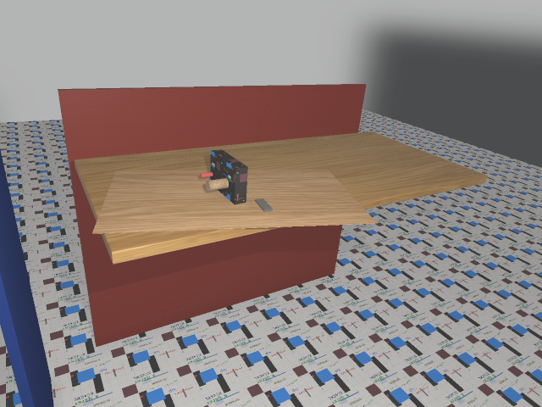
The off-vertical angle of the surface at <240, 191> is 0 degrees.
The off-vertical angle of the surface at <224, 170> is 0 degrees.
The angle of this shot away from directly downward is 65 degrees.
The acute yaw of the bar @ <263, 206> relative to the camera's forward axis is 24 degrees.
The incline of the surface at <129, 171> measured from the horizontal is 0 degrees.
